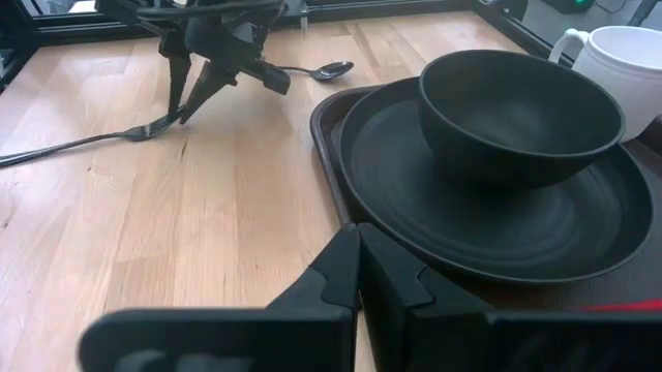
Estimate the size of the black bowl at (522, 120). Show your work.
True span ≈ 14.3 cm
Opposite edges: (421, 119), (622, 119)
Apparent span = 622 - 421 = 201 px
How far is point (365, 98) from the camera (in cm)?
33.9
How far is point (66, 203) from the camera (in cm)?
29.4
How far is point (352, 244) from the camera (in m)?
0.084
